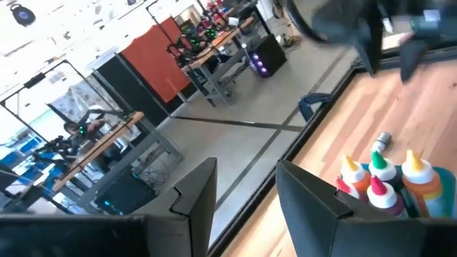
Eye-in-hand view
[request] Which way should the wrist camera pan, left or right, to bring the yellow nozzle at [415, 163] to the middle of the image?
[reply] right
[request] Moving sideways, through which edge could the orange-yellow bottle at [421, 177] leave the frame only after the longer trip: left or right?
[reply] left
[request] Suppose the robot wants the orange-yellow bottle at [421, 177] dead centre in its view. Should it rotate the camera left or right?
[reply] right
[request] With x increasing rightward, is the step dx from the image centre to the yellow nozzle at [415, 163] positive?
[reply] yes
